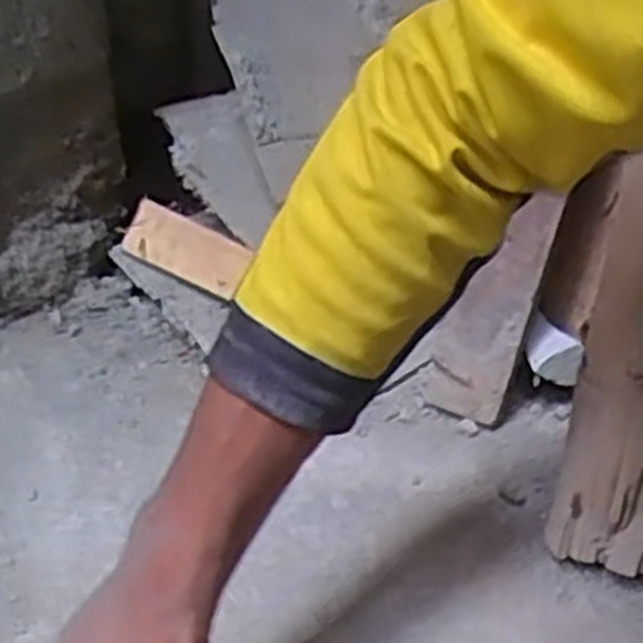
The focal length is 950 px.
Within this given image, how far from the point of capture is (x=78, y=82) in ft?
2.504

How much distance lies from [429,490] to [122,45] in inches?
18.28

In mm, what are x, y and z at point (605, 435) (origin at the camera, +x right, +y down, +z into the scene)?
(164, 67, 547)

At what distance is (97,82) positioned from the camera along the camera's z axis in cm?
77.8

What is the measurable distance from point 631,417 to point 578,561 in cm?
11.8

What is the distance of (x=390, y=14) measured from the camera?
0.882m

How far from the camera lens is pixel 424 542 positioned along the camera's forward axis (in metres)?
0.629

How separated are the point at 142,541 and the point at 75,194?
455mm

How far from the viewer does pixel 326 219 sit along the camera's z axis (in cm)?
37.8

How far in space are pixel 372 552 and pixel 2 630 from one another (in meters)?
0.243

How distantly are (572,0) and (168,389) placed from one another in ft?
1.640

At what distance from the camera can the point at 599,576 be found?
0.601 metres

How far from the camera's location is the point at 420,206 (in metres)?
0.377

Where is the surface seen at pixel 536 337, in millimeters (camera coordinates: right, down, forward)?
(159, 14, 711)

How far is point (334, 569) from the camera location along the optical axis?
0.613 meters

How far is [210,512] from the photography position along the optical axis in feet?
1.249

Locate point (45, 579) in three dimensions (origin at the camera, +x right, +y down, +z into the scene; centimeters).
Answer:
(-17.9, 16.7, 59.3)

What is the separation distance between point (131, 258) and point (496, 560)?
0.391 meters
